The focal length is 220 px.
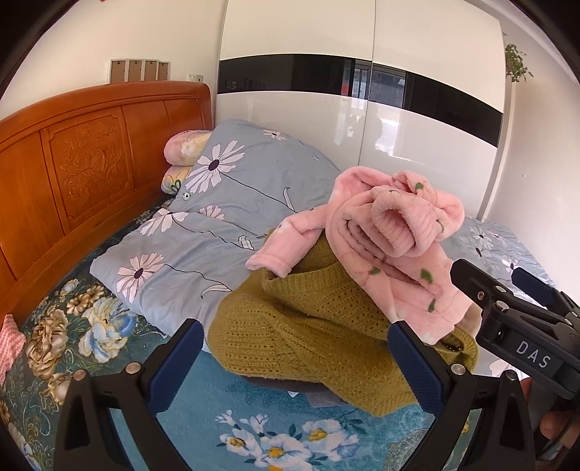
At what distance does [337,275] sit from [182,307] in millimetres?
318

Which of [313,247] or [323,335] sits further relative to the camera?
[313,247]

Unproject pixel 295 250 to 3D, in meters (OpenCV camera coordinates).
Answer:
(0.003, -0.007, 0.334)

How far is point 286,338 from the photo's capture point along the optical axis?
0.907 feet

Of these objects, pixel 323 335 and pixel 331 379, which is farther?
pixel 323 335

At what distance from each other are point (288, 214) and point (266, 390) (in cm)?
57.1

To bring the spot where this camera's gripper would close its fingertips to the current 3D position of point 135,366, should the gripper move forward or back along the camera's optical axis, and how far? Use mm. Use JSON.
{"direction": "back", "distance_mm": 68}

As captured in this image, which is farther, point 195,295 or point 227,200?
point 227,200

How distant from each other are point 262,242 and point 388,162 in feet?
3.85

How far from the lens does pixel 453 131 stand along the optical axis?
1054 millimetres

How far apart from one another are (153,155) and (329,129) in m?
1.09

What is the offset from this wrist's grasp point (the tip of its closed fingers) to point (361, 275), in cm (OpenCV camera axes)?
(7.7, -1.2, 11.5)

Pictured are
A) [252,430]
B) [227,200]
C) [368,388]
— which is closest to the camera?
[368,388]

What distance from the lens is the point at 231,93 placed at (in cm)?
128.0

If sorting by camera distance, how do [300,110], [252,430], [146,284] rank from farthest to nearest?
1. [300,110]
2. [146,284]
3. [252,430]

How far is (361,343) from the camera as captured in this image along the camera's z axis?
0.28m

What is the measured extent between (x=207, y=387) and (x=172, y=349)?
0.35m

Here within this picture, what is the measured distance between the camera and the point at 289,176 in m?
0.81

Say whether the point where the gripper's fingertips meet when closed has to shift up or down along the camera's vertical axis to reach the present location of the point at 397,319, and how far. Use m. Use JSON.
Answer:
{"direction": "down", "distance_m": 0.036}

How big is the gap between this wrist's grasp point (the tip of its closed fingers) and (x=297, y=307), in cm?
21.0

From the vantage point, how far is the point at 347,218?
259 mm

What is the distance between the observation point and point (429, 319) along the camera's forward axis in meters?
0.23

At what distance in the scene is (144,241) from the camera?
573 mm

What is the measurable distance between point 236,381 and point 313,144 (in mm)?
1464

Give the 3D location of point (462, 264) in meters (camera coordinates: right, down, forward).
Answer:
(0.114, 0.006, 0.119)

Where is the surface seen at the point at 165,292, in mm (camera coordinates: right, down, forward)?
(-282, 82, 432)

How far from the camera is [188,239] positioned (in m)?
0.58
